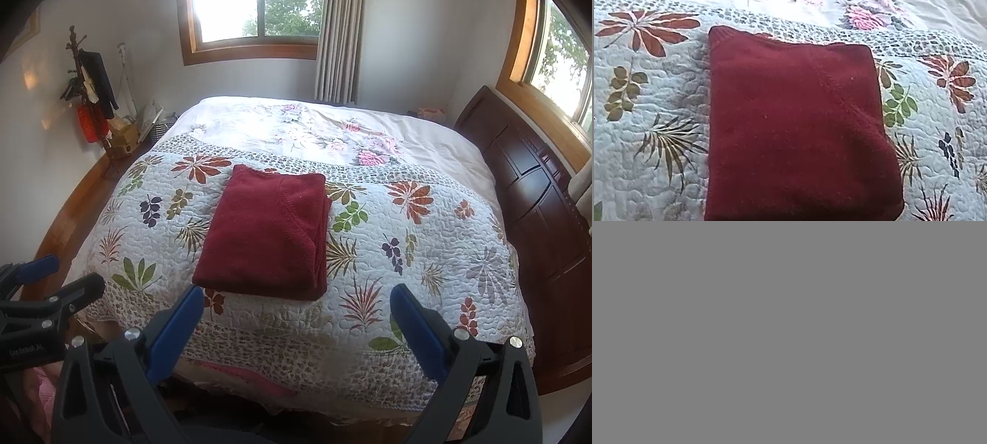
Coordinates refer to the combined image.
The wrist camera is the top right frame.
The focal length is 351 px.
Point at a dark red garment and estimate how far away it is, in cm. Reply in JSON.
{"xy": [800, 131], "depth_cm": 41.0}
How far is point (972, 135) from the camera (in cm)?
59.3
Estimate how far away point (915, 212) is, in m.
0.433
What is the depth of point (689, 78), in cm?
51.5
